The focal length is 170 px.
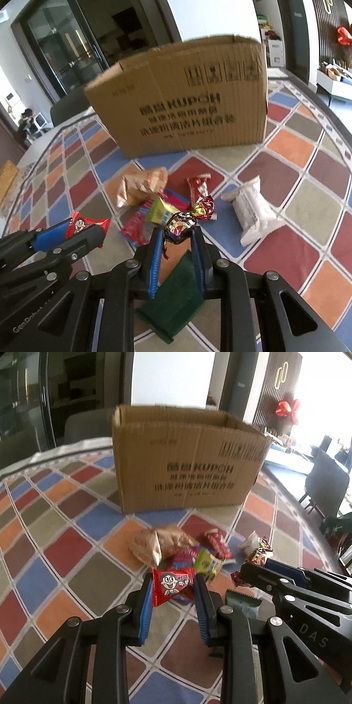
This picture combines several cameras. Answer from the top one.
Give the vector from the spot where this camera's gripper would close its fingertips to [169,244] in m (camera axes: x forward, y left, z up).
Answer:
(0.048, 0.009, -0.031)

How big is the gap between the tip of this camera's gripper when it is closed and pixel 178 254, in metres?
0.054

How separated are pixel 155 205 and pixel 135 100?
0.131 meters

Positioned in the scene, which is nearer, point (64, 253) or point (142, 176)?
point (64, 253)

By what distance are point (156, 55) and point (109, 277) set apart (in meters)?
0.331

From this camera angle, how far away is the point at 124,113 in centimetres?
20.8

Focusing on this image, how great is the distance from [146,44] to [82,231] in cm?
350.6

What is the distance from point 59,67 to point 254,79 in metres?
2.007

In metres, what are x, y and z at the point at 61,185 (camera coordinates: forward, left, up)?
(0.322, 0.267, -0.018)

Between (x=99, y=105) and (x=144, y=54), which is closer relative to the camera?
(x=99, y=105)

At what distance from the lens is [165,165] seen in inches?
10.03

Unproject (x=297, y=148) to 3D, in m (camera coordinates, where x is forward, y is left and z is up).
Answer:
(0.203, -0.185, 0.046)

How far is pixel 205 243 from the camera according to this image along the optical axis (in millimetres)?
90

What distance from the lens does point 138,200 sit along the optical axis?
8.07 inches

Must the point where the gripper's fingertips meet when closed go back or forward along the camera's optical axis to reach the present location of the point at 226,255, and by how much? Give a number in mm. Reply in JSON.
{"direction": "forward", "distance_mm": 22}

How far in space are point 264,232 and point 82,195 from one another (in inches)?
11.54

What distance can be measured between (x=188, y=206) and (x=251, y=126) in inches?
5.40

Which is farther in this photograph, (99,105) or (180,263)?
(99,105)

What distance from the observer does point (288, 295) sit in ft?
0.149

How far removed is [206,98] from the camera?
0.181 m

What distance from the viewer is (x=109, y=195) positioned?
0.251 metres

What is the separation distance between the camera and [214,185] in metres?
0.207

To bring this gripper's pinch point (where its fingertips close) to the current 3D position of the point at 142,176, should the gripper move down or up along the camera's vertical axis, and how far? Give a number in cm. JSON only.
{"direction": "up", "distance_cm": 4.4}

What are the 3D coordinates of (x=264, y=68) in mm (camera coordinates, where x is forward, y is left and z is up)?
(136, -95, 120)

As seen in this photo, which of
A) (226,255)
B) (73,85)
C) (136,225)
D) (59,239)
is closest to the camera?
(59,239)

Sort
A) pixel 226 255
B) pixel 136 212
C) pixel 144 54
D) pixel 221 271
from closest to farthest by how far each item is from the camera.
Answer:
pixel 221 271 < pixel 226 255 < pixel 136 212 < pixel 144 54

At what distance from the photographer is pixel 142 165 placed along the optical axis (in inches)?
10.64
